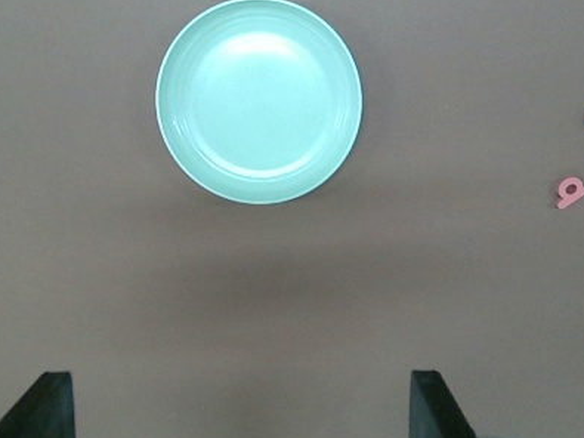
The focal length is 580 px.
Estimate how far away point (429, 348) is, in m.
0.613
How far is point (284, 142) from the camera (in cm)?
57.0
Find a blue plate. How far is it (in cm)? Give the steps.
Location: (256, 83)
Opposite edges: (155, 100), (361, 100)
Size in the image = 361 - 155 = 206 px
Physical size ~ 19.6 cm
Distance from the camera = focal length * physical size / size in the image = 580 * 19.6 / 206 = 55.2 cm
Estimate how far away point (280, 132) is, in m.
0.569
